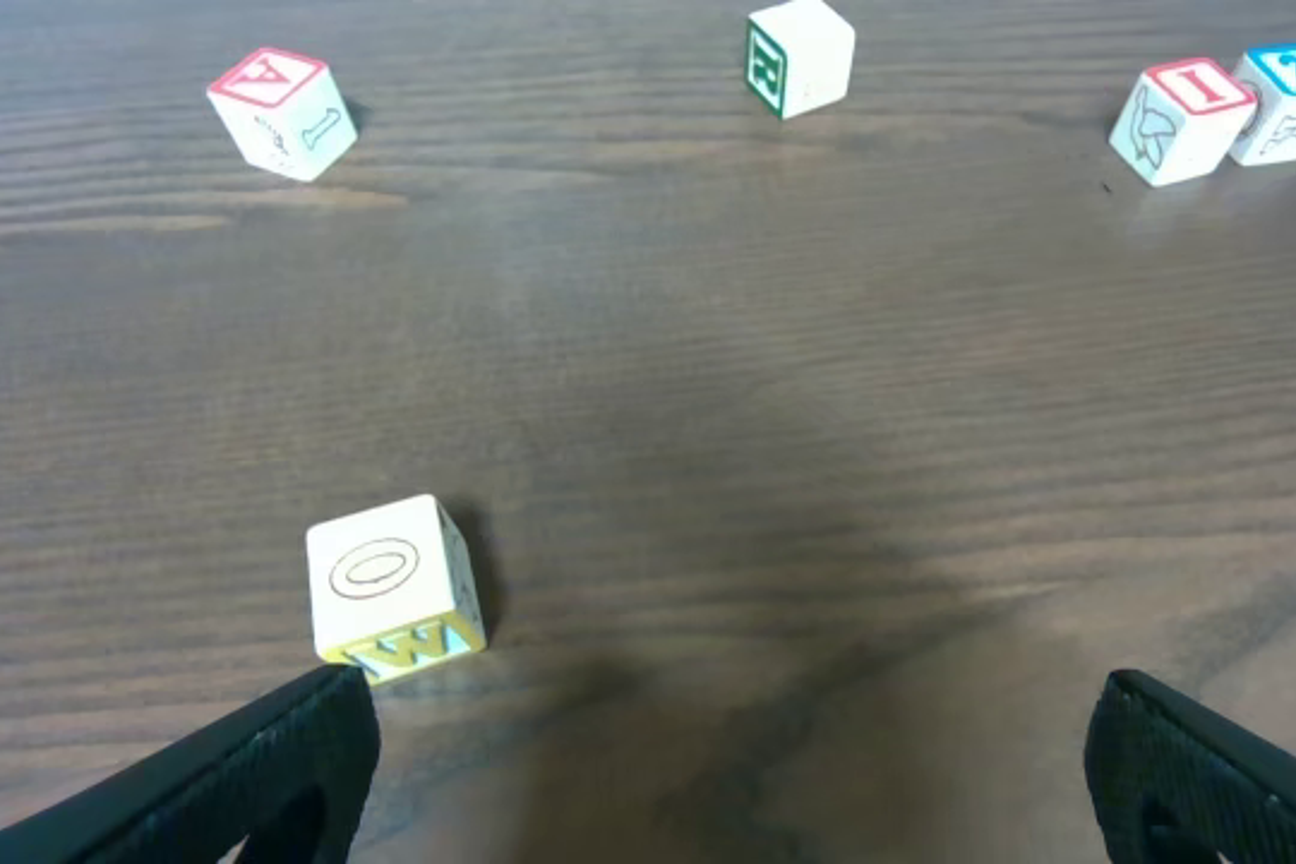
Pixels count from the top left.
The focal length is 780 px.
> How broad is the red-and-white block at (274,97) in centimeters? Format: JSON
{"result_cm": 4.1}
